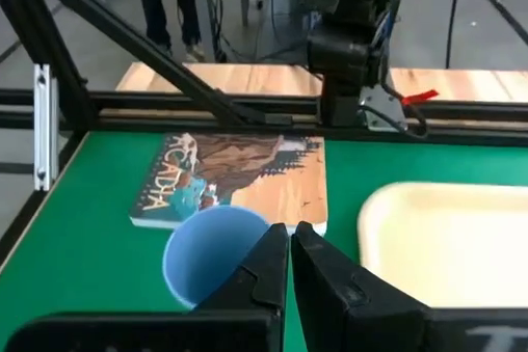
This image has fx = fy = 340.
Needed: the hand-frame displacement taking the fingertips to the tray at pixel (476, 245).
20.4 centimeters right, 12.1 centimeters down, 19.8 centimeters forward

